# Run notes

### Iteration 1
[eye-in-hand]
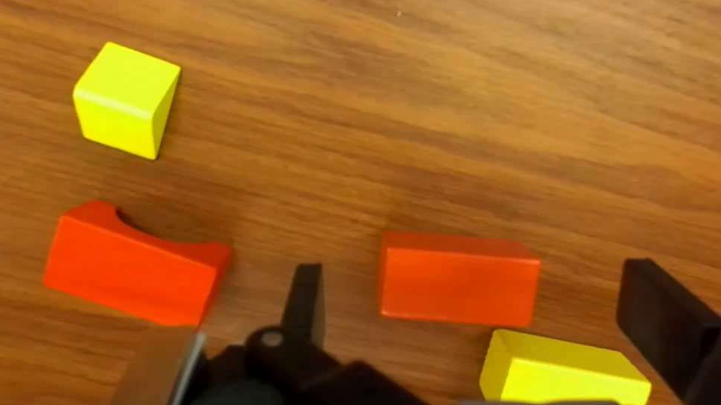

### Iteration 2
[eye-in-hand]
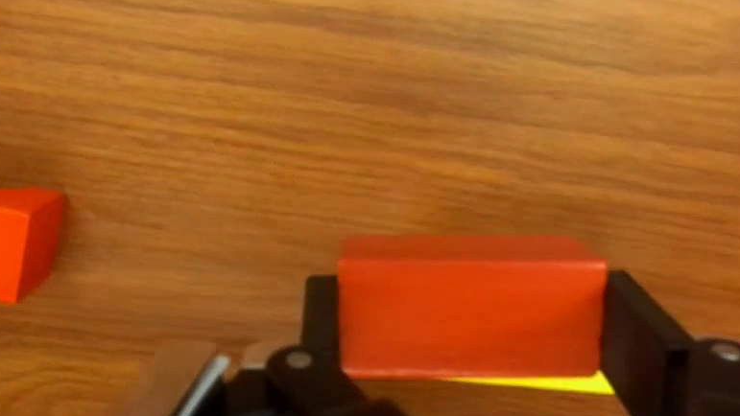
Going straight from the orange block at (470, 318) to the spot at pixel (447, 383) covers 0.10 metres.
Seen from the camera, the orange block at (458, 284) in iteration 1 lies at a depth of 0.21 metres.
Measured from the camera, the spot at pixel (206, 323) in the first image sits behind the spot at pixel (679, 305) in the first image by 0.12 metres.
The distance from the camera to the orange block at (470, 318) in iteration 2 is 0.16 metres.
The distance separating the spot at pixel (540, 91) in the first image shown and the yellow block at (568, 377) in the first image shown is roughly 0.12 metres.
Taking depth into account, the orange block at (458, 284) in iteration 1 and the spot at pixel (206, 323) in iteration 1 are 0.11 metres apart.
